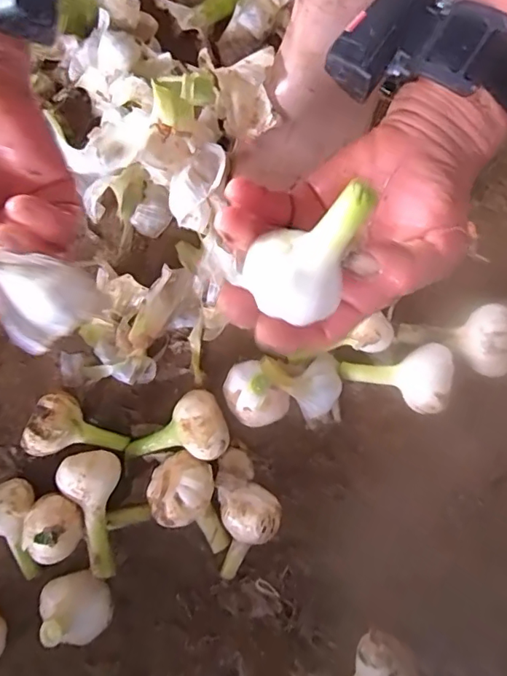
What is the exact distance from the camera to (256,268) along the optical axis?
22.8 centimetres

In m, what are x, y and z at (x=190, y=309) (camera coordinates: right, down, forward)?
(-0.048, -0.021, 0.393)

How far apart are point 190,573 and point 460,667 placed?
0.197 meters

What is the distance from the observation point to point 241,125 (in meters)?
0.377

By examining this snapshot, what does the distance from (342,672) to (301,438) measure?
16.0 cm

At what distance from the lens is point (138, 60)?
408 millimetres

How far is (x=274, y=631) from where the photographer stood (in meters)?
0.357

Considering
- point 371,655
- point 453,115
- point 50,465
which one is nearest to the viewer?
point 453,115

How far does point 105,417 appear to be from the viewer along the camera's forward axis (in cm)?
38.6

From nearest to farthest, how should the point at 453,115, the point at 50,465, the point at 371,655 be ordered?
the point at 453,115
the point at 371,655
the point at 50,465

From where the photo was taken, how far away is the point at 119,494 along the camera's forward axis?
0.371 m

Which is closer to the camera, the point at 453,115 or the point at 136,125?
the point at 453,115

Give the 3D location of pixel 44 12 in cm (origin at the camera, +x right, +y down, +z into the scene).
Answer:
(-8.6, -13.5, 21.3)

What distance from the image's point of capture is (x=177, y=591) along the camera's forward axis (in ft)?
1.197

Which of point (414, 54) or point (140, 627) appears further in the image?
point (140, 627)

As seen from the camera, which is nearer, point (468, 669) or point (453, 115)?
point (453, 115)

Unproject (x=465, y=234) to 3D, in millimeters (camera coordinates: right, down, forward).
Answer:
(94, -46, 229)

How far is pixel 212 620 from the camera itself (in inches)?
14.17

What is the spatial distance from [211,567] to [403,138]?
0.990 ft

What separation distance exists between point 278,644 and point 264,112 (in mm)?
374

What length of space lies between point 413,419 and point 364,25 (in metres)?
0.262

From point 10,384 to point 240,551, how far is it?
0.213 metres

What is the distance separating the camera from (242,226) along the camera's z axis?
8.95 inches
